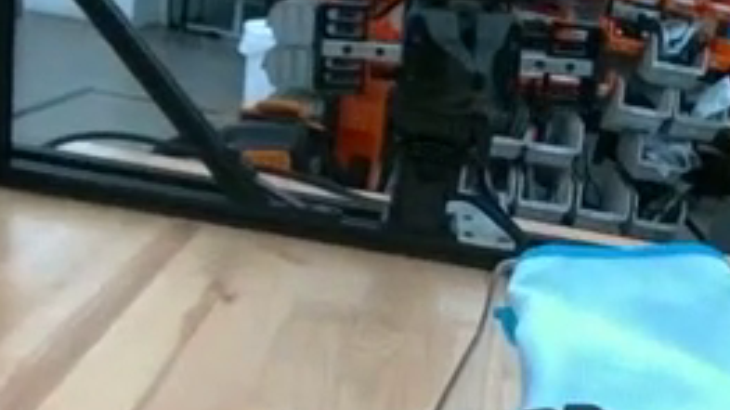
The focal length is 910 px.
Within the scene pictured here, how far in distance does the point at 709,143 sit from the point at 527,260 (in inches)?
84.13

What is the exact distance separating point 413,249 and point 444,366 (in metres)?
0.203

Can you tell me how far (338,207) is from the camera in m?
0.792

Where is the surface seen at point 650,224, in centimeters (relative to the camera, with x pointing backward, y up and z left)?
(-236.5, -5.2, -76.9)

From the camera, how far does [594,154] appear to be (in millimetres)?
2441

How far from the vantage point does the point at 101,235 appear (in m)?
0.691

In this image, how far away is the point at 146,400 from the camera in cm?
47.1

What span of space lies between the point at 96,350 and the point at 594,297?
29.3 cm

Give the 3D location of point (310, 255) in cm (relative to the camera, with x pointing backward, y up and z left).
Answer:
(-71.9, -4.1, 4.1)

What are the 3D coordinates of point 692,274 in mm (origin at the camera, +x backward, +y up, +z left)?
(-371, -29, -140)

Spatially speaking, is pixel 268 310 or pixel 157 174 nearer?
pixel 268 310

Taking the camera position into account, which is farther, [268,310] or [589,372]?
[268,310]

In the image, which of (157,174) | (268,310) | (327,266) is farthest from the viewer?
(157,174)

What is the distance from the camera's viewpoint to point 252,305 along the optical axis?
1.987ft

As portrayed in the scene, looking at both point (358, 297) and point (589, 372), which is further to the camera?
point (358, 297)

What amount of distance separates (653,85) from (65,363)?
204.3 cm

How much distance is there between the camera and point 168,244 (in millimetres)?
699

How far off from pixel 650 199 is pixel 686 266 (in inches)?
82.57

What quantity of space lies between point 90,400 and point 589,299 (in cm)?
25.8

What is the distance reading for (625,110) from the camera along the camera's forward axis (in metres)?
2.297

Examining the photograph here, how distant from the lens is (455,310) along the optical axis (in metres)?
0.654

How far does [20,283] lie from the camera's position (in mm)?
586

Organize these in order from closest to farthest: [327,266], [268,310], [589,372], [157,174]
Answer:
[589,372] < [268,310] < [327,266] < [157,174]
